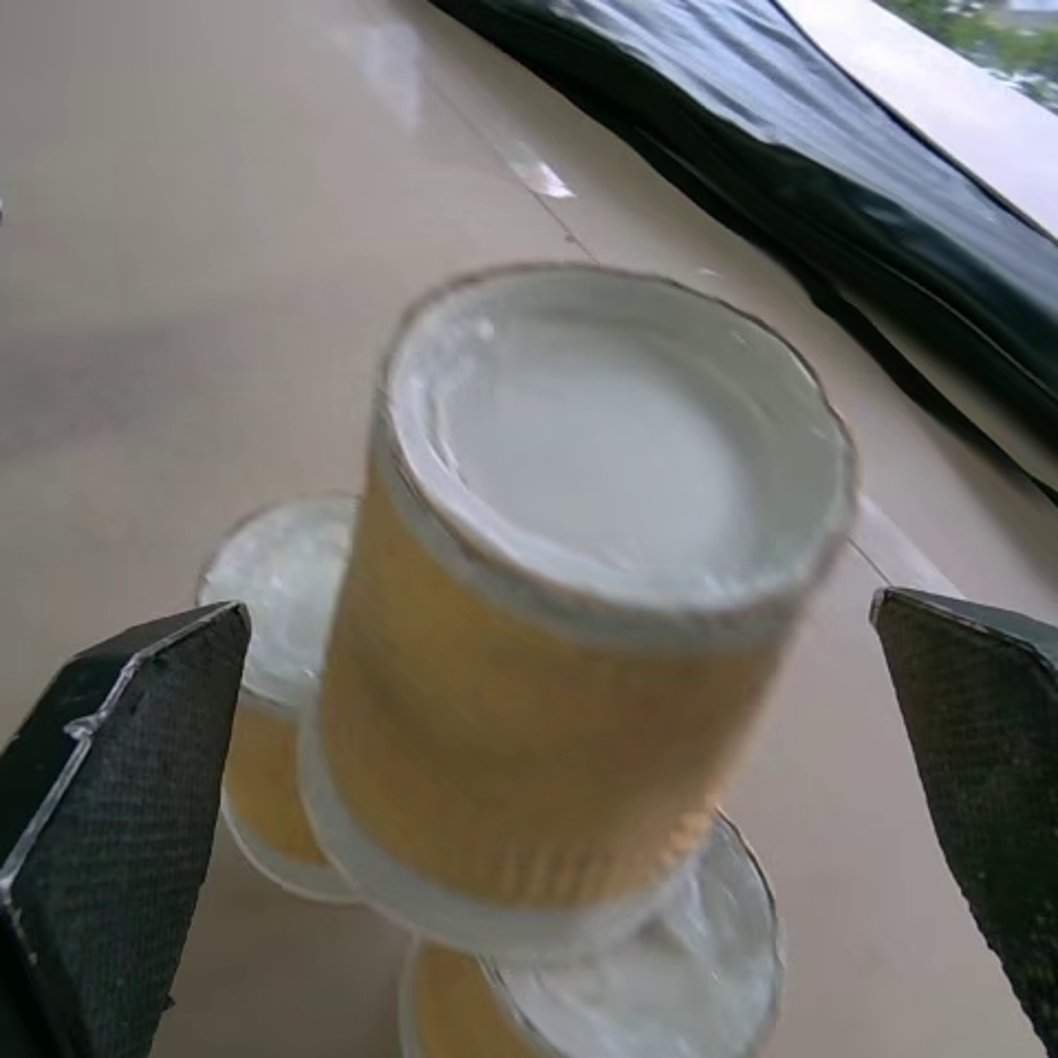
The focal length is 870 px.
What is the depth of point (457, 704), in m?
0.09
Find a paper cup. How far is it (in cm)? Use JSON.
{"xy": [609, 505], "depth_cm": 8.2}
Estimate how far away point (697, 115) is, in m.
0.42
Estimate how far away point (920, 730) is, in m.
0.09
